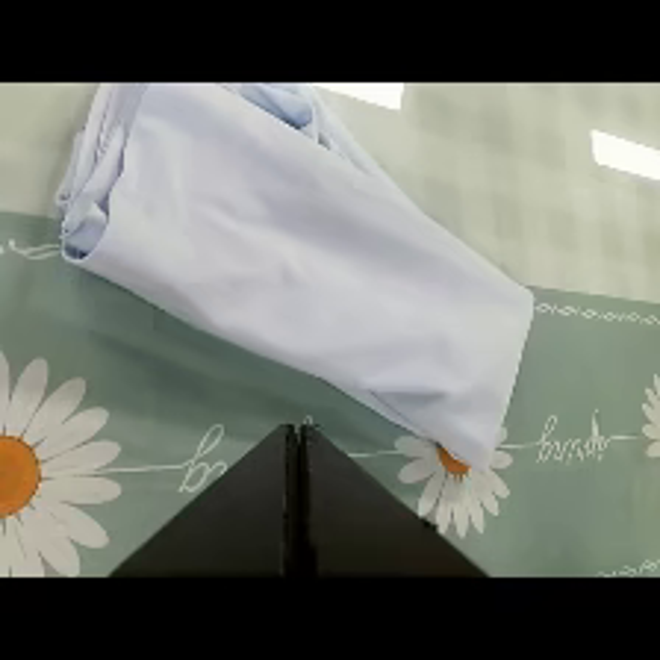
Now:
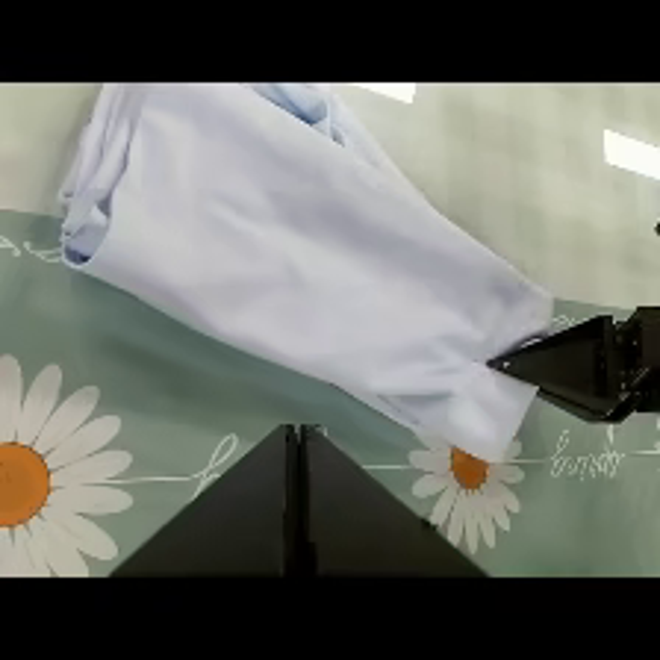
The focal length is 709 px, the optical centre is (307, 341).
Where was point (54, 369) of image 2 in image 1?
[41, 363]
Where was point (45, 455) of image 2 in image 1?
[34, 446]
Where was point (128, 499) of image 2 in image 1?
[116, 489]
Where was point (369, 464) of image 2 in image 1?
[355, 452]
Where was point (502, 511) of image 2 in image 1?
[490, 496]
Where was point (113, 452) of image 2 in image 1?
[101, 443]
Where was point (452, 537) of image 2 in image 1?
[441, 523]
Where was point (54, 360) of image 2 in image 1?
[42, 355]
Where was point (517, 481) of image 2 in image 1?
[504, 466]
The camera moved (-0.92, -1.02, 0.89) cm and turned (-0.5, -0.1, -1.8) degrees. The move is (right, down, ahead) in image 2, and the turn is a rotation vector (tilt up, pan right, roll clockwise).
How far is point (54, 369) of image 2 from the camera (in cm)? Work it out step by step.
Same point in image 1: (41, 363)
Lens distortion: small
Without the rotation = (41, 363) rotated by (0.5, 0.1, 1.8) degrees = (42, 348)
Shift in y = 348 - 369 = -21 px
Pixels from centre = 348 - 341 = 7 px
Depth = (focal length * move down - pixels from centre * move ahead) / shift = (709 * (-1.02) - 7 * 0.89) / (-21) = (-723.18 - 6.23) / (-21) = -729.41 / (-21) = 34.7 cm
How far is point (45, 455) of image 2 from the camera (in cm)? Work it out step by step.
Same point in image 1: (34, 446)
Lens distortion: small
Without the rotation = (34, 446) rotated by (0.5, 0.1, 1.8) degrees = (33, 431)
Shift in y = 431 - 455 = -24 px
Pixels from centre = 431 - 341 = 90 px
Depth = (focal length * move down - pixels from centre * move ahead) / shift = (709 * (-1.02) - 90 * 0.89) / (-24) = (-723.18 - 80.1) / (-24) = -803.28 / (-24) = 33.5 cm
